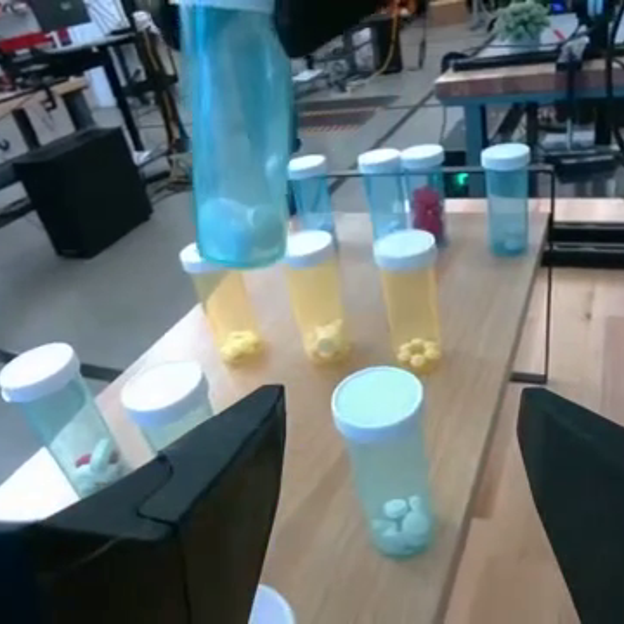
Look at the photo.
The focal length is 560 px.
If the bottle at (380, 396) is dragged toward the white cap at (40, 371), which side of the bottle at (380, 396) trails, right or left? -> right
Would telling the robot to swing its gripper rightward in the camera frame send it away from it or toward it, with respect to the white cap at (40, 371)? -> away from it
